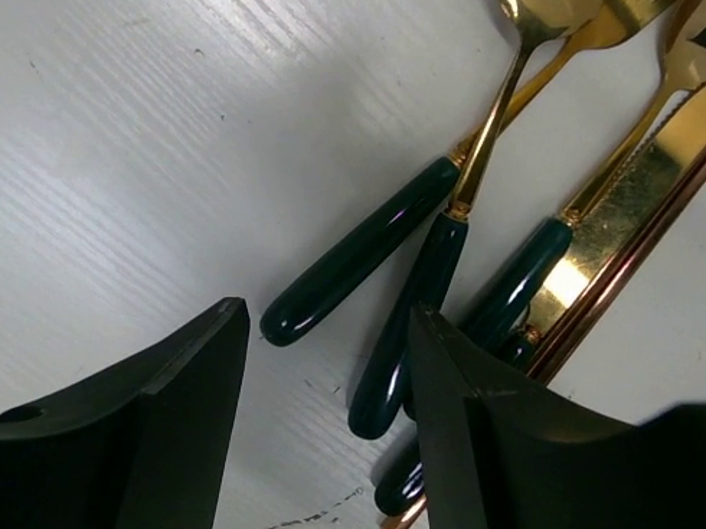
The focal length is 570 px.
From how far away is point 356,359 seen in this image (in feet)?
0.643

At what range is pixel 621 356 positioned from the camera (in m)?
0.204

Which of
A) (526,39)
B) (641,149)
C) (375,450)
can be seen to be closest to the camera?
(526,39)

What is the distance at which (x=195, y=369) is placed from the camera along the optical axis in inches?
4.05

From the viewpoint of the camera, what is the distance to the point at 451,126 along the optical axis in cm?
17.6

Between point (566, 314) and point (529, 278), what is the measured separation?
0.023m

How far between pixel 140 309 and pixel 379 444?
96mm

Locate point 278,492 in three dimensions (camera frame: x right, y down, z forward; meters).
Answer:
(-0.027, 0.084, 0.209)

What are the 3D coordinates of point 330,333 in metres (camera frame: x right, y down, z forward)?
(-0.008, 0.023, 0.193)

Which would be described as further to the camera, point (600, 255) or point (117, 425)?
point (600, 255)

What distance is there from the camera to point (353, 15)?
6.46 inches

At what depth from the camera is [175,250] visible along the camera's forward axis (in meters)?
0.180

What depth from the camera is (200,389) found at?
0.107 m

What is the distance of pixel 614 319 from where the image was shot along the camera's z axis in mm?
199

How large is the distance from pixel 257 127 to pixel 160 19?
0.041 meters

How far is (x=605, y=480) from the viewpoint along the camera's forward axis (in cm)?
4.5

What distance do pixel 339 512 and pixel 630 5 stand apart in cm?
19.7

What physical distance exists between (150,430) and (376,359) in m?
0.114

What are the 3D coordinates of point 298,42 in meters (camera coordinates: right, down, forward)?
(-0.016, -0.066, 0.165)

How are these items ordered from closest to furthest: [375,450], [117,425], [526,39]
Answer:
1. [117,425]
2. [526,39]
3. [375,450]

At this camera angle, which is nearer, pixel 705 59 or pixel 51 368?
pixel 705 59

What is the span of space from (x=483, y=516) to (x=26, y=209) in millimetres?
163

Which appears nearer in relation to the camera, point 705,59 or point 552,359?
point 705,59
